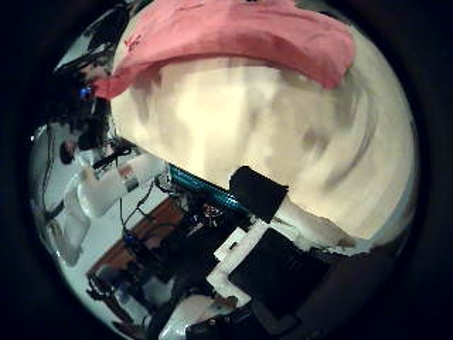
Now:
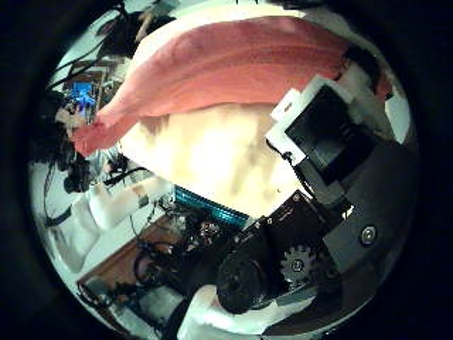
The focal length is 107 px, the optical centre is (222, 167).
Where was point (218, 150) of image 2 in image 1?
[210, 106]
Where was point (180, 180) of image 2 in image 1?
[169, 155]
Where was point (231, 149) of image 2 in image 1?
[229, 101]
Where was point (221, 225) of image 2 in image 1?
[224, 210]
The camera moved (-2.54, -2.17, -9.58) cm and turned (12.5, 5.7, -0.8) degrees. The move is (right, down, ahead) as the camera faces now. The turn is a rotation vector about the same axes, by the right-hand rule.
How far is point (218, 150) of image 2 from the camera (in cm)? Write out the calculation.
In image 1: (210, 106)
Lens distortion: too large to triangulate
Depth ~ 27.3 cm
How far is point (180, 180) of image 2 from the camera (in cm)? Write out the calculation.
In image 1: (169, 155)
Lens distortion: too large to triangulate
Depth ~ 34.9 cm
